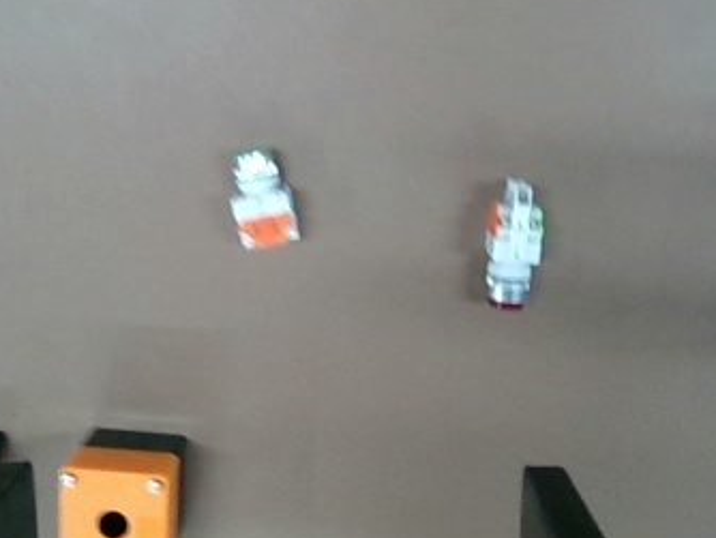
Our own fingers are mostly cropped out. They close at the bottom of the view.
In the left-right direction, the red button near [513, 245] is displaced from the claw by 12.7 centimetres right.
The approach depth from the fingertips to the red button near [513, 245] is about 37.3 centimetres.
